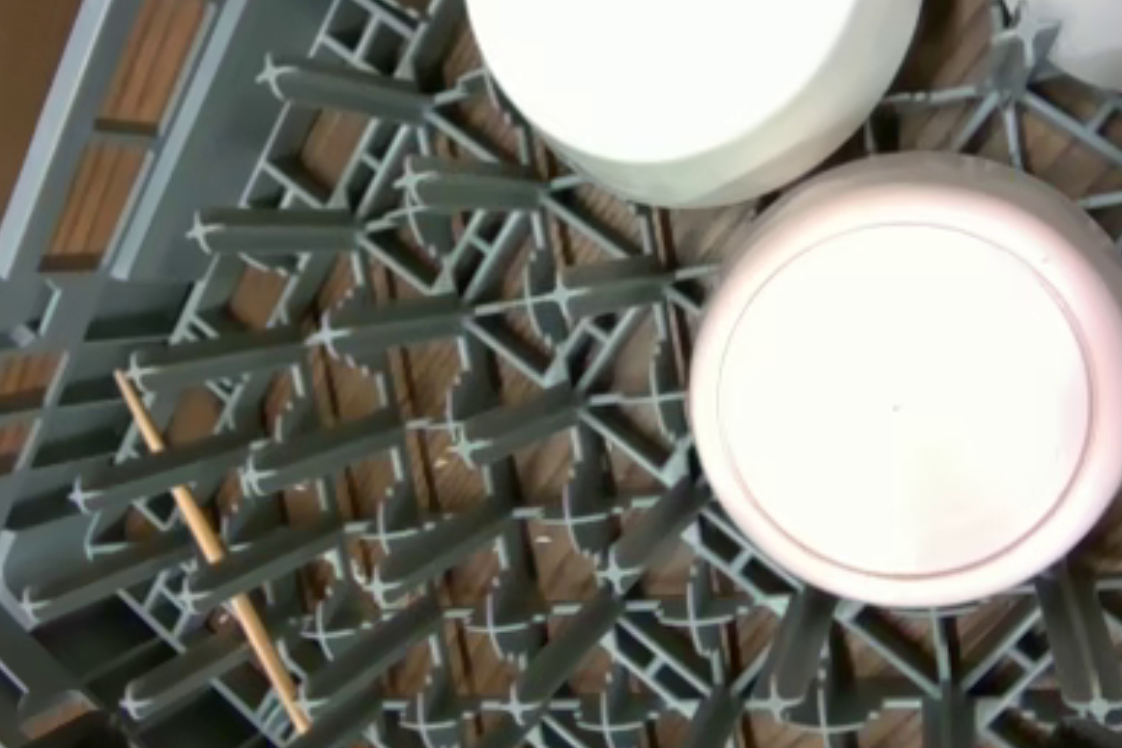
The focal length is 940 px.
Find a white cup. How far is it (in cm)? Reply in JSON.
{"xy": [697, 36], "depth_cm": 21.8}
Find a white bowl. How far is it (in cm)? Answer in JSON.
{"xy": [920, 418], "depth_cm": 20.9}
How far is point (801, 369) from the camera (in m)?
0.216
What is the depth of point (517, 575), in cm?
35.7
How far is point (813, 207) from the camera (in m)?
0.211
